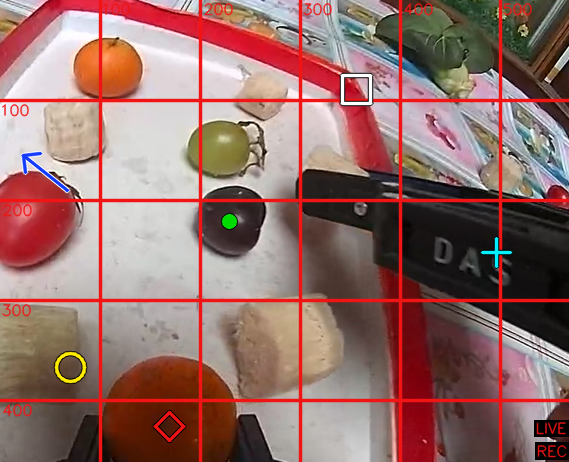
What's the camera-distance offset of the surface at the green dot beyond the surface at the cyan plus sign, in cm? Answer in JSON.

{"value_cm": 7.8}

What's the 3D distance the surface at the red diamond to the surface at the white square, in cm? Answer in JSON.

{"value_cm": 23.7}

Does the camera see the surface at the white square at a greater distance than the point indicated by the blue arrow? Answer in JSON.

{"value": true}

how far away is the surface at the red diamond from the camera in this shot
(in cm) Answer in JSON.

{"value_cm": 9.0}

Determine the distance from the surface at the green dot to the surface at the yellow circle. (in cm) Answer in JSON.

{"value_cm": 7.9}

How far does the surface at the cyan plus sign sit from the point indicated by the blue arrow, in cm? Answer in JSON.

{"value_cm": 17.6}

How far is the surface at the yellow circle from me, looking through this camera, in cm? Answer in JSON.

{"value_cm": 10.0}

